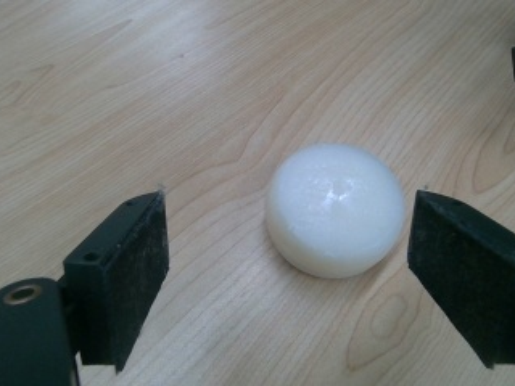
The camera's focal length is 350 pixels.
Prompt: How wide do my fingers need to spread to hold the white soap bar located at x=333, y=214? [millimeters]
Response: The real width of the white soap bar located at x=333, y=214 is roughly 64mm.

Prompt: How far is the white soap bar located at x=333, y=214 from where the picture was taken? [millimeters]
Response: In this image, the depth of the white soap bar located at x=333, y=214 is roughly 155mm.

